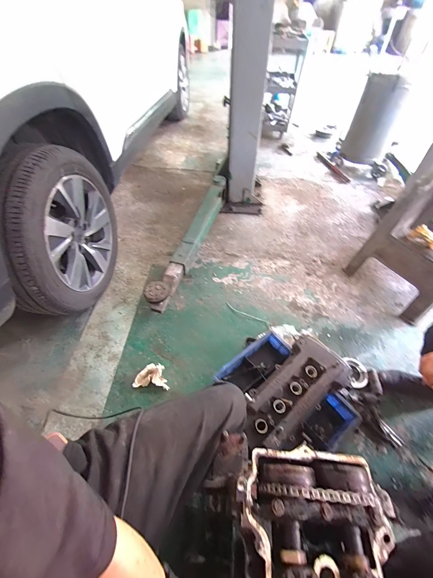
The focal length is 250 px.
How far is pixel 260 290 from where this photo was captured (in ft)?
4.317

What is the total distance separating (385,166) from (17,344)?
2939 millimetres

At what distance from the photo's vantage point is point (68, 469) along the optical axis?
0.237 m

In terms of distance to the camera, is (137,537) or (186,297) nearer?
(137,537)

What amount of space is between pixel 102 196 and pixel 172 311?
63.1cm

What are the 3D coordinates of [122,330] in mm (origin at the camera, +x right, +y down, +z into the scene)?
(-438, 193, 1165)

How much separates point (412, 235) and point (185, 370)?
1.212 meters

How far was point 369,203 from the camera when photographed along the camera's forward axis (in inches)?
76.98

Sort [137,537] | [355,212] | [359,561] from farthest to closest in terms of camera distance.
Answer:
[355,212], [359,561], [137,537]

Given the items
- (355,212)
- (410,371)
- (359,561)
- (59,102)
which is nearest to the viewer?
(359,561)

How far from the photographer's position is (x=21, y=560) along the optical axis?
189 millimetres

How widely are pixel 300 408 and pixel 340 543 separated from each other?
1.444 ft

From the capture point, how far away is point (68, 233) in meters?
0.997

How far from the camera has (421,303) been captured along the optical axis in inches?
45.39

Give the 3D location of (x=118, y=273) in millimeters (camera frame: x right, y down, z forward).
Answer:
(-544, -88, 1389)

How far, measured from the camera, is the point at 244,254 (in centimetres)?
150.0

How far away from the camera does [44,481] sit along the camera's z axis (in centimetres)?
21.4

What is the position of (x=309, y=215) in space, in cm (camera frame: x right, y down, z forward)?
(66.9, -52.3, 178.6)

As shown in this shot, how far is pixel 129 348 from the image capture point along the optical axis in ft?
3.647

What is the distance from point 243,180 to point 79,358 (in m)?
1.441

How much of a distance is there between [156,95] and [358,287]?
205.0cm

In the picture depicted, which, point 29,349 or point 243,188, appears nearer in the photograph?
point 29,349

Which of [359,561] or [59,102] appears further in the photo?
[59,102]
